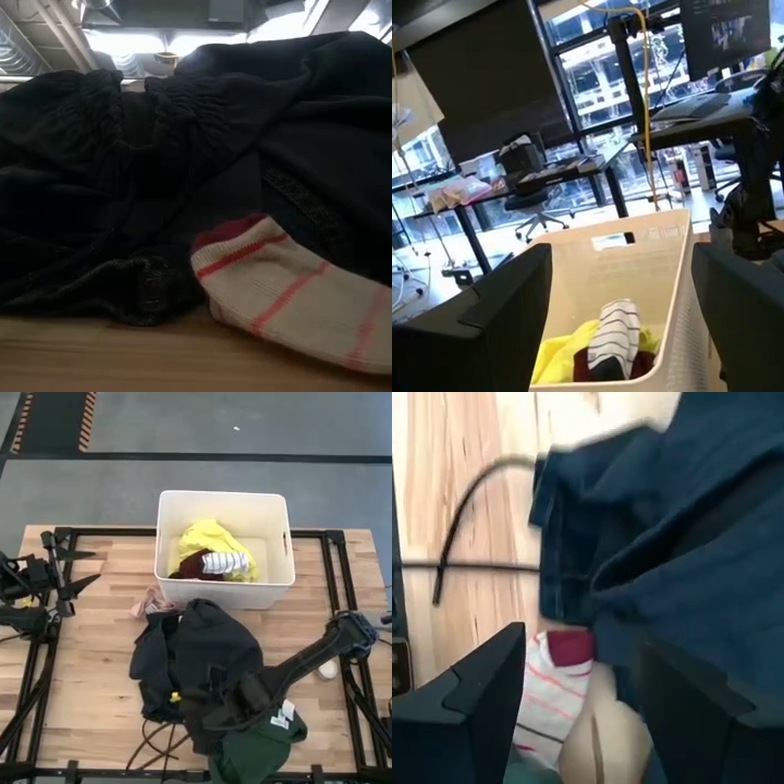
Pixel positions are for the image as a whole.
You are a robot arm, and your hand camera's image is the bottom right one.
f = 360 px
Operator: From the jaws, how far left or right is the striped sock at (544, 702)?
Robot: Left: 1.3cm.
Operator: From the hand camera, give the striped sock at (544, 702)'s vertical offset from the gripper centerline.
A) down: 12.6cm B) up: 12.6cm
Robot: A) down: 12.6cm
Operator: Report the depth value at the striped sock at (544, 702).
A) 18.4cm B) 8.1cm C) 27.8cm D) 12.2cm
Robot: C) 27.8cm
